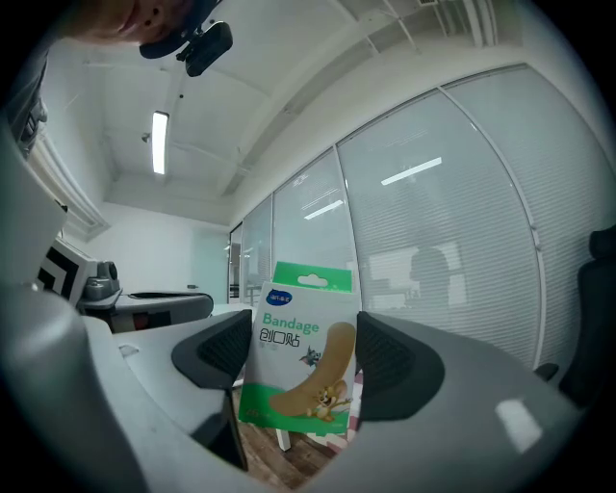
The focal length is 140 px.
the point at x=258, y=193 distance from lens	221 cm.
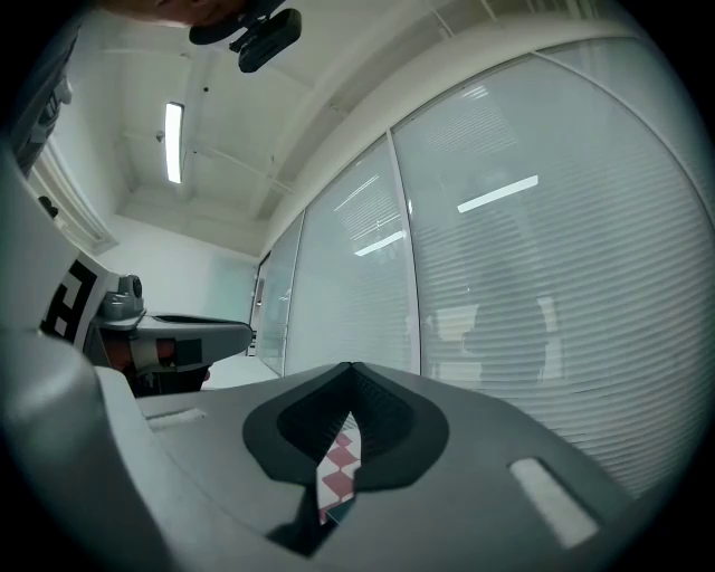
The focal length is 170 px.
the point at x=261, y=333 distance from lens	173 cm.
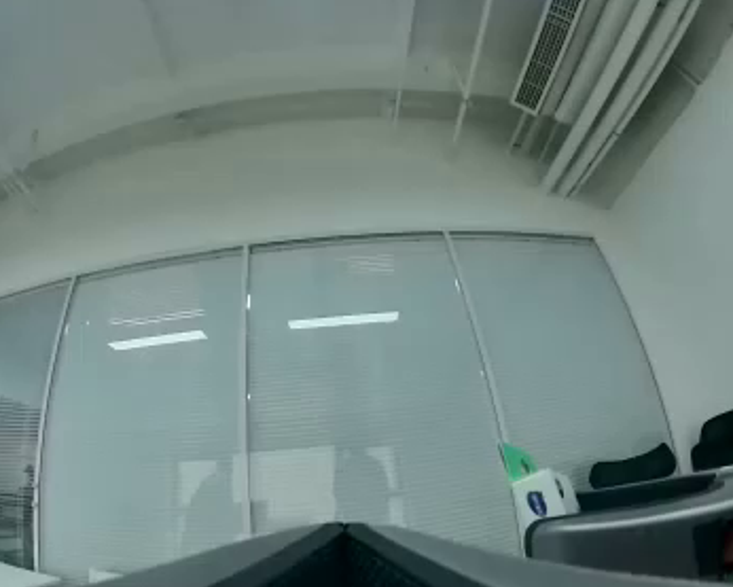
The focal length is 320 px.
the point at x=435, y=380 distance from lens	129 cm.
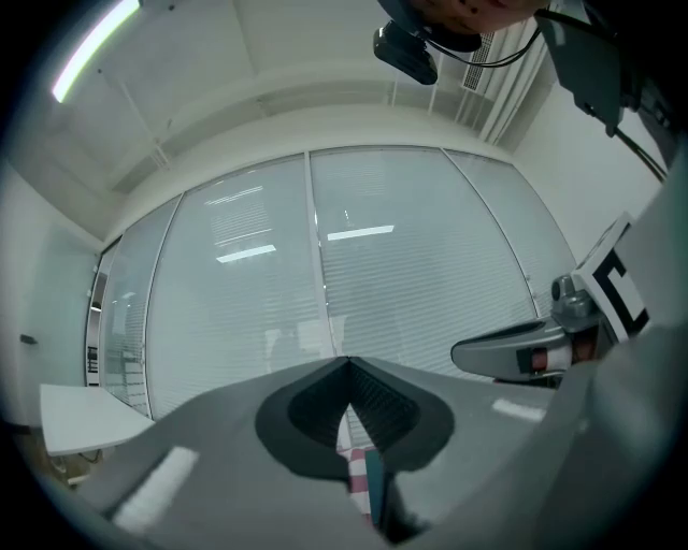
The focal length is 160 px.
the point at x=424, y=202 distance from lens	76 cm.
